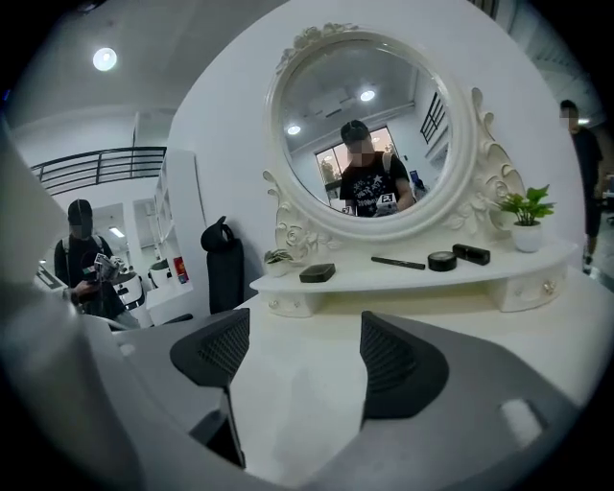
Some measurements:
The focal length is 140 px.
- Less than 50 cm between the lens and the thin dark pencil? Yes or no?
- Yes
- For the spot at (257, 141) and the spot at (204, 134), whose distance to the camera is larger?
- The spot at (204, 134)
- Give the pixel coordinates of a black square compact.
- (318, 272)
